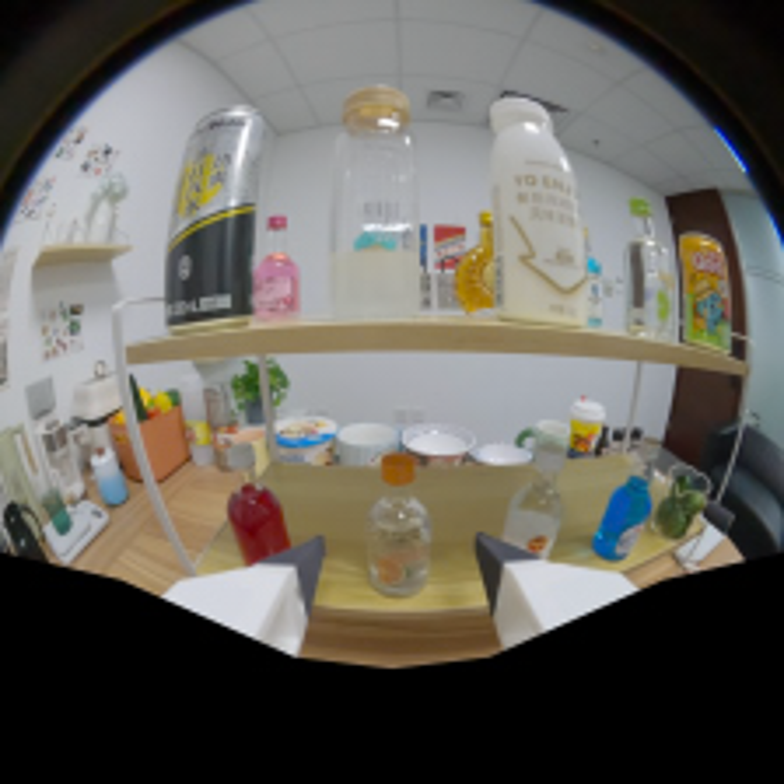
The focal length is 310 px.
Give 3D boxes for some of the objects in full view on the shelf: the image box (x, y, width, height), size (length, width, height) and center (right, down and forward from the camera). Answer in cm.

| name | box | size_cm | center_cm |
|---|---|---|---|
| clear bottle with orange cap | [368, 452, 62, 146] | [3.7, 2.0, 10.0] | [0.5, 8.5, 16.1] |

